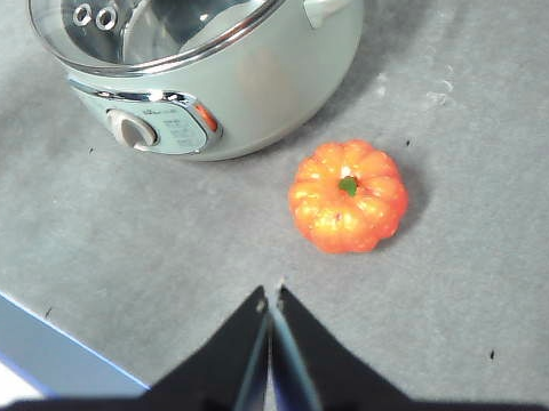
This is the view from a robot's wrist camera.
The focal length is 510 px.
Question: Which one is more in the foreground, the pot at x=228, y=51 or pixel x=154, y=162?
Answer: The pot at x=228, y=51

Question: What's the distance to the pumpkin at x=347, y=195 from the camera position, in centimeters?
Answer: Roughly 34.6 cm

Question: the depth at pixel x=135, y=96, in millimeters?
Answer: Roughly 350 mm

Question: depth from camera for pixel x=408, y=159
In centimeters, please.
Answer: Roughly 39.8 cm

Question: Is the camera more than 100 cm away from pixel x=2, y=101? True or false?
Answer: False

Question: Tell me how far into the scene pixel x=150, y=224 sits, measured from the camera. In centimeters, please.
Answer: Roughly 44.6 cm

